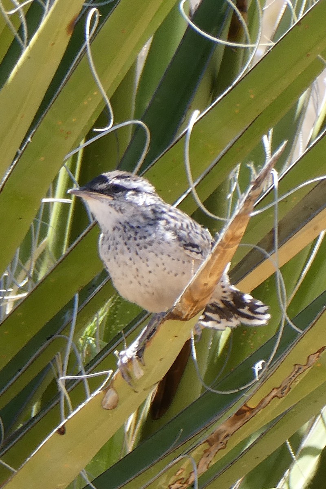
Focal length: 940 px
Edge to edge, how wide is the bird @ (159, 262) in inches? Number only. 2.1
Need depth of the bird @ (159, 262) from the camera. Report lengths in inches. Number only. 17.7
